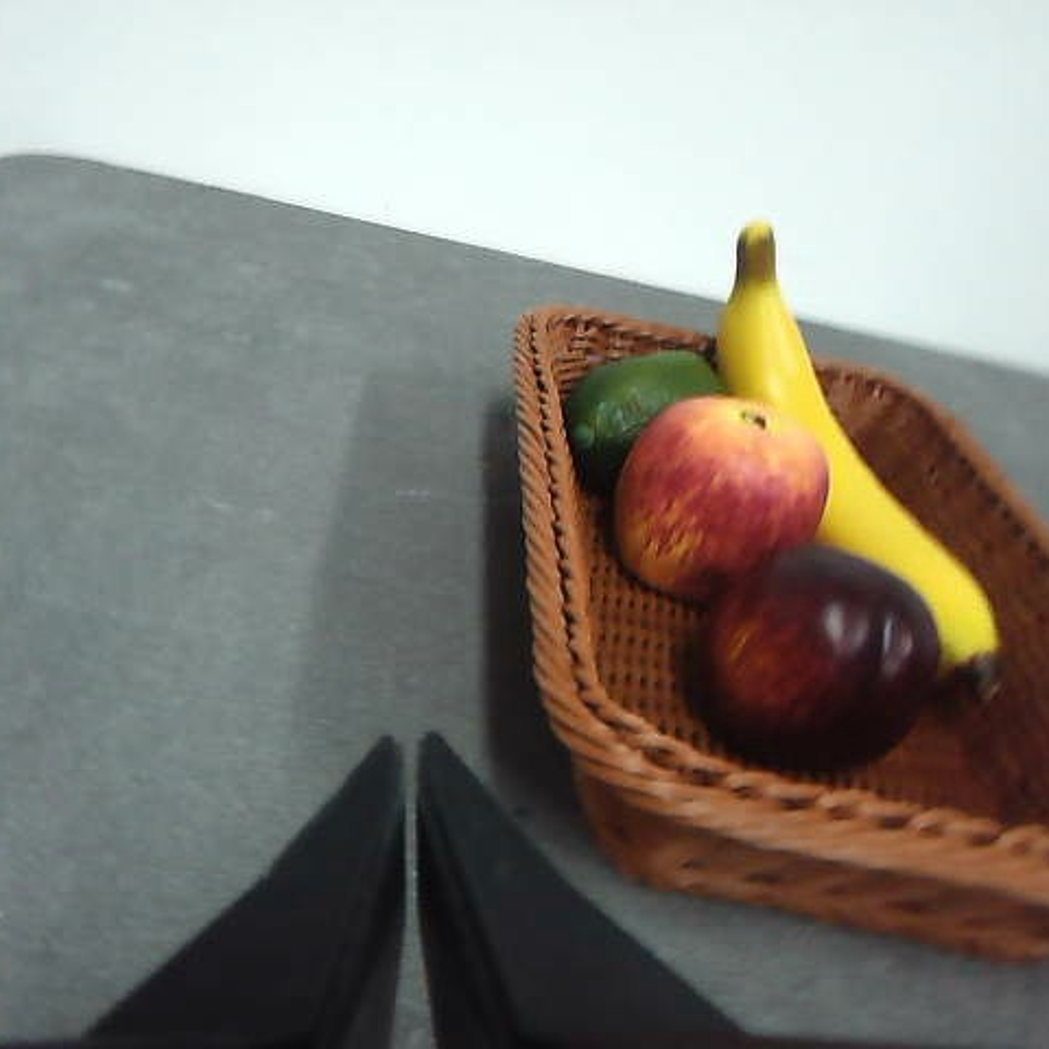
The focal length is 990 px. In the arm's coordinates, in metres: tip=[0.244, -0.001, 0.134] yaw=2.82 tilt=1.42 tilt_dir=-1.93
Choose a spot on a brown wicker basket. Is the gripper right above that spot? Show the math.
Brown wicker basket: pixel (956, 842)
Going straight down, the gripper lands: below the picture
Gap right in the picture ≈ 0.130 m
Gap up in the picture ≈ 0.061 m
Picture right, in the arm's axes = (cos(yaw), sin(yaw)) = (cos(2.82), sin(2.82)) = (-0.949, 0.316)
Picture up, in the arm's axes = (-sin(yaw), cos(yaw)) = (-0.316, -0.949)
Move = gap right × picture right + gap up × picture up = 0.130 × (-0.949, 0.316) + 0.061 × (-0.316, -0.949) = (-0.143, -0.017) m
Target = tip + move = (0.244, -0.001) + (-0.143, -0.017) = (0.101, -0.018) m
Distance to move = √((-0.143)² + (-0.017)²) = 0.144 m
Lined up (within 0.02 m)? 0.144 ≥ 0.02, so no
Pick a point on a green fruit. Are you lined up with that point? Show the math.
Green fruit: pixel (621, 394)
Going straight down, the gripper lands: below the picture
Gap right in the picture ≈ 0.093 m
Gap up in the picture ≈ 0.275 m
Picture right, in the arm's axes = (cos(yaw), sin(yaw)) = (cos(2.82), sin(2.82)) = (-0.949, 0.316)
Picture up, in the arm's axes = (-sin(yaw), cos(yaw)) = (-0.316, -0.949)
Move = gap right × picture right + gap up × picture up = 0.093 × (-0.949, 0.316) + 0.275 × (-0.316, -0.949) = (-0.175, -0.232) m
Target = tip + move = (0.244, -0.001) + (-0.175, -0.232) = (0.069, -0.233) m
Distance to move = √((-0.175)² + (-0.232)²) = 0.291 m
Lined up (within 0.02 m)? 0.291 ≥ 0.02, so no
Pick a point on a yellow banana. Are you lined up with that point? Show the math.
Yellow banana: pixel (761, 355)
Going straight down, the gripper lands: below the picture
Gap right in the picture ≈ 0.151 m
Gap up in the picture ≈ 0.298 m
Picture right, in the arm's axes = (cos(yaw), sin(yaw)) = (cos(2.82), sin(2.82)) = (-0.949, 0.316)
Picture up, in the arm's axes = (-sin(yaw), cos(yaw)) = (-0.316, -0.949)
Move = gap right × picture right + gap up × picture up = 0.151 × (-0.949, 0.316) + 0.298 × (-0.316, -0.949) = (-0.237, -0.235) m
Target = tip + move = (0.244, -0.001) + (-0.237, -0.235) = (0.007, -0.236) m
Distance to move = √((-0.237)² + (-0.235)²) = 0.334 m
Lined up (within 0.02 m)? 0.334 ≥ 0.02, so no
